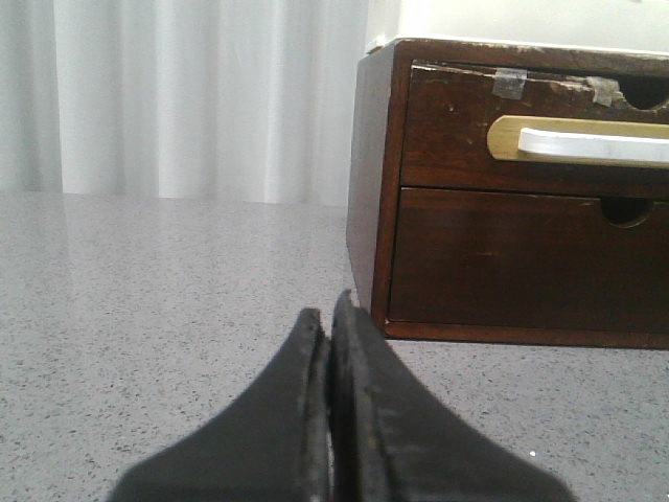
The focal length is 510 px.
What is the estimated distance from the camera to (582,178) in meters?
0.354

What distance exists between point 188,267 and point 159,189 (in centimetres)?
32.4

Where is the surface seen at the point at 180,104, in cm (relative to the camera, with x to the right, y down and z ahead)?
(-22.6, -18.0, 75.0)

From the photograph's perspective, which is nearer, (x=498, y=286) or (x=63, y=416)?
(x=63, y=416)

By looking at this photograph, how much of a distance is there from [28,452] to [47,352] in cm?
10.0

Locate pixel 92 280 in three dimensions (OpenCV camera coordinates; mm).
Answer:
(-216, 47, 460)

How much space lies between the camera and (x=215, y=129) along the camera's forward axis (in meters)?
0.764

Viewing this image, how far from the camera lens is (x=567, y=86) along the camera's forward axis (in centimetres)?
33.7

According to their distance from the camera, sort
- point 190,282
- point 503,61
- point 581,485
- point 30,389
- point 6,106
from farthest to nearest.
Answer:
point 6,106
point 190,282
point 503,61
point 30,389
point 581,485

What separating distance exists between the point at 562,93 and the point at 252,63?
19.82 inches

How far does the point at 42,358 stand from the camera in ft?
1.092

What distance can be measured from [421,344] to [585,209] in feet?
0.489

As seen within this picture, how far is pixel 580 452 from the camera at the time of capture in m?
0.274

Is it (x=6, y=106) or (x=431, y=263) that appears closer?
(x=431, y=263)

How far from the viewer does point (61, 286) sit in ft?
1.463

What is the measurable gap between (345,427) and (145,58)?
0.748m

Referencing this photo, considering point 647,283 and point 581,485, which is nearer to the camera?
point 581,485

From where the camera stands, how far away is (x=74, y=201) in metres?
0.745

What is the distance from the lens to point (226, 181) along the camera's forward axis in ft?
2.590

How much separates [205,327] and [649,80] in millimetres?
351

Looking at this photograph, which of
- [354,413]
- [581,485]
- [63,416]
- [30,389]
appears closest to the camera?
[354,413]

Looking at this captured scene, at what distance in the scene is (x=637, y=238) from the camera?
0.367m

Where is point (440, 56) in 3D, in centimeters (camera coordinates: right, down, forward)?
(6.7, -10.9, 32.9)
